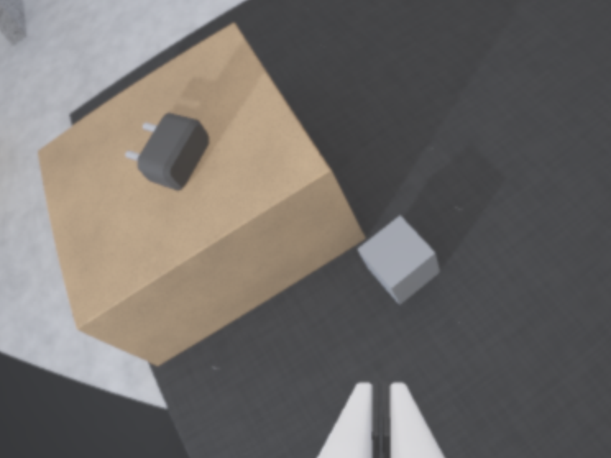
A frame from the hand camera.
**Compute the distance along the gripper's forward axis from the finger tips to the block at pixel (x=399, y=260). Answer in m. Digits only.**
0.152

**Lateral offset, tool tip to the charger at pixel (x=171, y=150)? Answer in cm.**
left 10.5

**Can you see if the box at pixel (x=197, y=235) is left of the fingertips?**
Yes

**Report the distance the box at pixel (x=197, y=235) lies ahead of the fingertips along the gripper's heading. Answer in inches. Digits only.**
4.8

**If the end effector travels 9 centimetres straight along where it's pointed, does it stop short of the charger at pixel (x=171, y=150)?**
Yes

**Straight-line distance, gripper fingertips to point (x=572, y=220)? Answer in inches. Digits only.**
8.4

